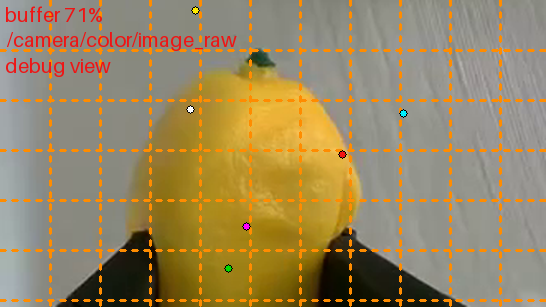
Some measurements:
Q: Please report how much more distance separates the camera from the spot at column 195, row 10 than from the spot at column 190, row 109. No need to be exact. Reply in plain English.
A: Seen from the camera, the spot at column 195, row 10 lies further off than the spot at column 190, row 109 by about 16 cm.
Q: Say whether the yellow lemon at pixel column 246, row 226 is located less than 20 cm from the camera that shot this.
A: yes
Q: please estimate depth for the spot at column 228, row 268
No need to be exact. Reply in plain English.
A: Relative to the camera, the spot at column 228, row 268 sits at a depth of 9 cm.
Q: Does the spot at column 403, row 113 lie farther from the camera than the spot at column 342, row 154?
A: yes
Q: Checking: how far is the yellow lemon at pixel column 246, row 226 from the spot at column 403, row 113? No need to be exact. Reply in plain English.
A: Taking depth into account, the yellow lemon at pixel column 246, row 226 and the spot at column 403, row 113 are 19 cm apart.
